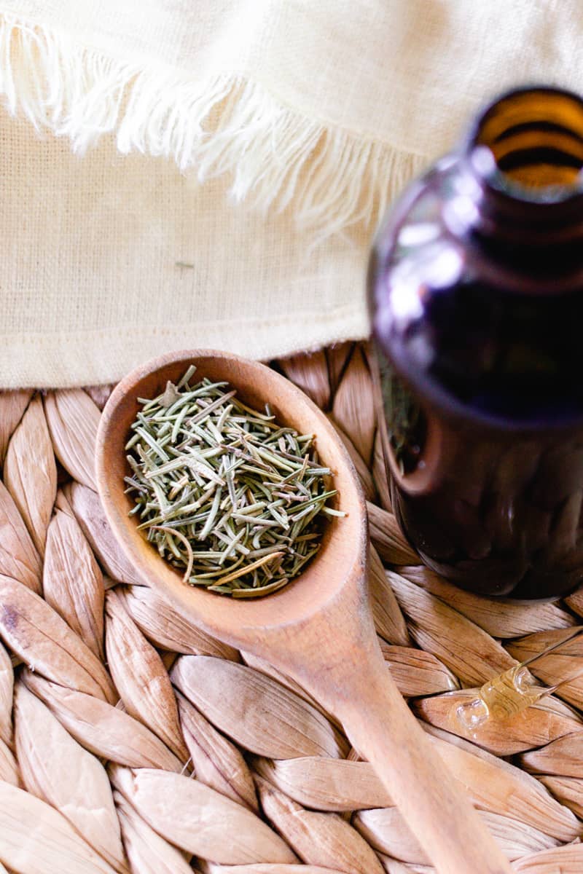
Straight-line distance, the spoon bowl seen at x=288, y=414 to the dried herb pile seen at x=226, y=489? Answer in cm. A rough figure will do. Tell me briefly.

Around 3 cm, point to point.

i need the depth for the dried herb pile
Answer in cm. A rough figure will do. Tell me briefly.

About 33 cm.

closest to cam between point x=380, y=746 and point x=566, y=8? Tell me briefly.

The nearer one is point x=380, y=746.

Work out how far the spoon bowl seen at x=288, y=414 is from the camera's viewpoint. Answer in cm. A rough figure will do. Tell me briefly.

The spoon bowl seen at x=288, y=414 sits about 35 cm away.

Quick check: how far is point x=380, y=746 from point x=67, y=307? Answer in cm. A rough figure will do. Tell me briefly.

I get 14 cm.

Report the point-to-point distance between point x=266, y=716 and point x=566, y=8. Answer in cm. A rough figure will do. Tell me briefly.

Estimated: 19 cm.

